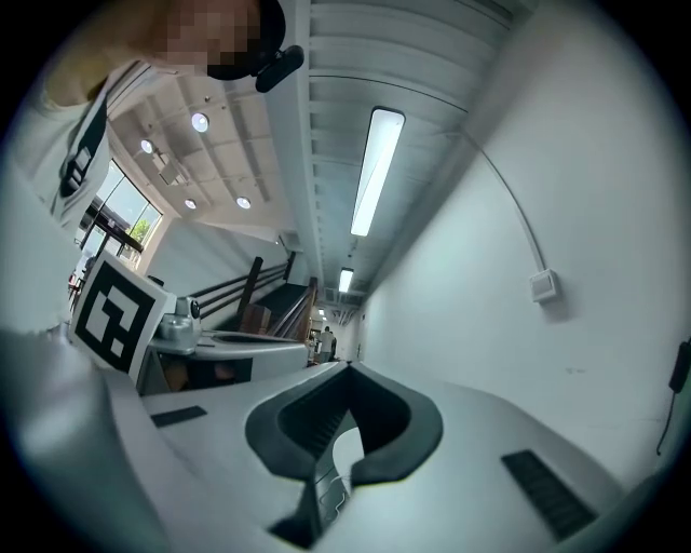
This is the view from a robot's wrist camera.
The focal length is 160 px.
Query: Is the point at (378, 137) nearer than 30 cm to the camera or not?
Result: no
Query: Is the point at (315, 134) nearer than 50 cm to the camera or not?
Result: no
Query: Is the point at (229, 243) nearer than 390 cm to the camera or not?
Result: yes
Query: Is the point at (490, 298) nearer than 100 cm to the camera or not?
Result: yes
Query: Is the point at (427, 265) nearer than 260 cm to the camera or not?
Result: yes
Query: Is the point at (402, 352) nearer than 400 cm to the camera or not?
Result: yes
